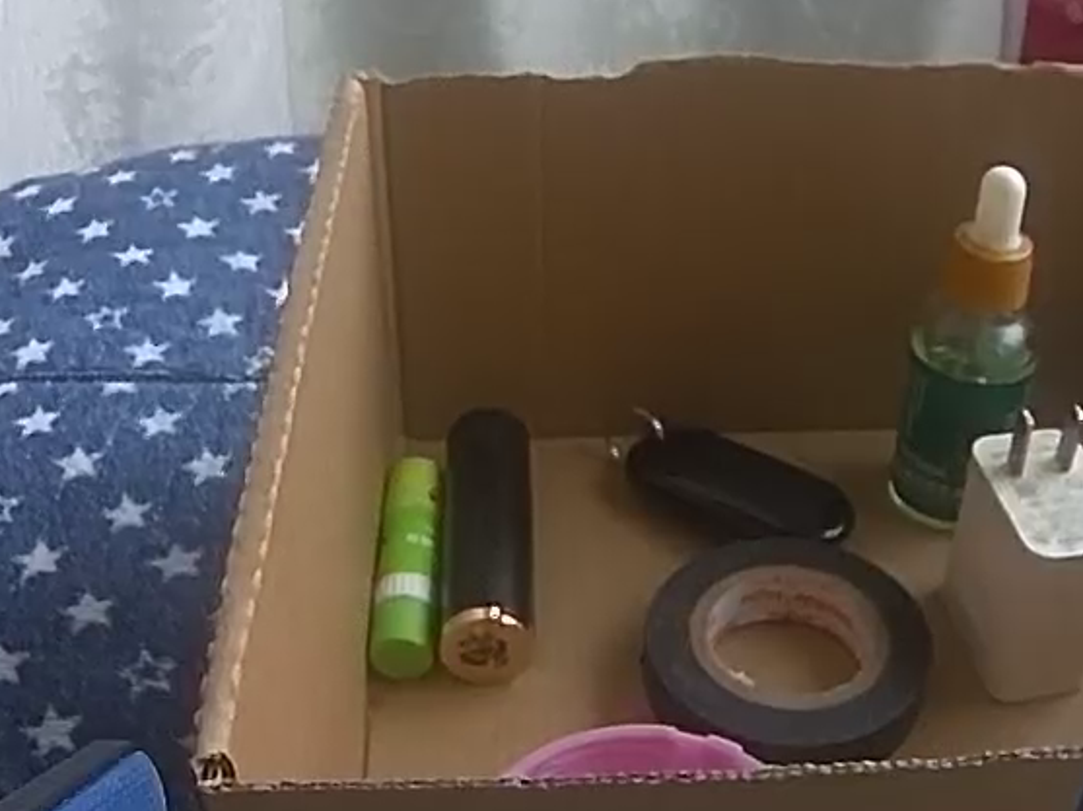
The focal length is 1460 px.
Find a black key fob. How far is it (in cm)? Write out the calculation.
Location: (739, 489)
Opposite edges: (624, 447), (844, 540)
Size in pixels = √((844 - 624)² + (540 - 447)²) = 239 px
Actual size ≈ 6.4 cm
Depth = focal length · actual size / size in pixels = 1460 · 6.4 / 239 = 39.1 cm
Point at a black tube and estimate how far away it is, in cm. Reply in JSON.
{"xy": [487, 547], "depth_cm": 34.2}
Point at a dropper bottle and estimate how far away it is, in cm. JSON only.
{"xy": [978, 368], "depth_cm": 34.9}
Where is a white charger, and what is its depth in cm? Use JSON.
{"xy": [1041, 572], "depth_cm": 30.6}
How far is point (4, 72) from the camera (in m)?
0.527
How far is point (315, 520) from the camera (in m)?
0.258
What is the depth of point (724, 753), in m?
0.287
